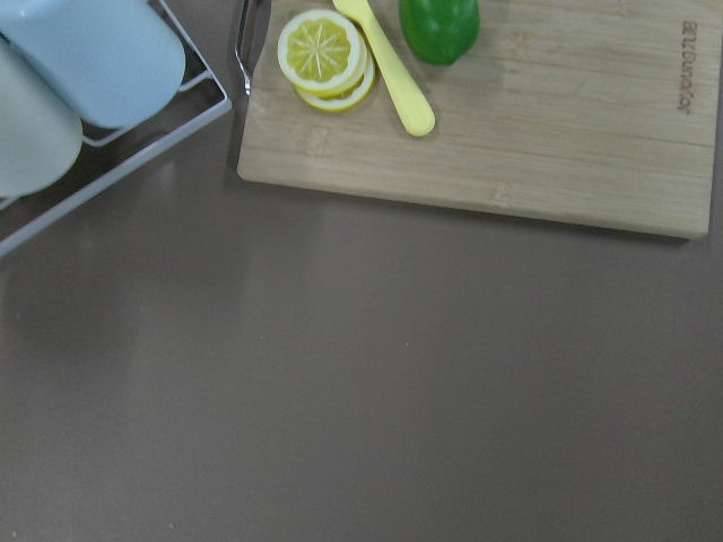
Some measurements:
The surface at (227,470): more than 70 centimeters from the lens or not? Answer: No.
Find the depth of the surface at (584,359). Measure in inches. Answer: About 14 inches.
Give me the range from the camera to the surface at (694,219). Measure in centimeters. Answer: About 37 centimeters.
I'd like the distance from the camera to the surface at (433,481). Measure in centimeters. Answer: About 36 centimeters.
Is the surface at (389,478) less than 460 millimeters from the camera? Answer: Yes.
